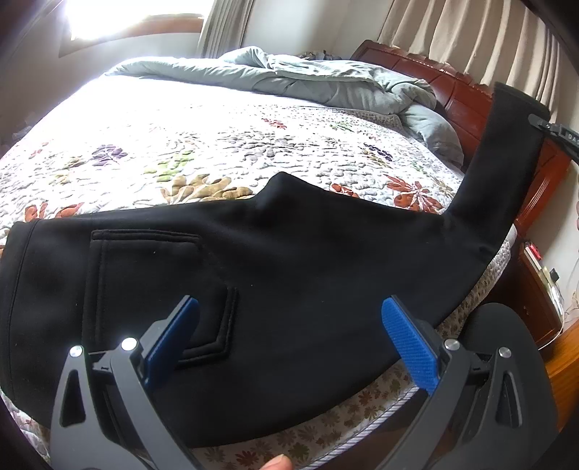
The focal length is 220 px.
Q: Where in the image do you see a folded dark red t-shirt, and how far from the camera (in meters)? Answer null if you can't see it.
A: null
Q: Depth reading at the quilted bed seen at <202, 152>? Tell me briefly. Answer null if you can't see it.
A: About 0.310 meters.
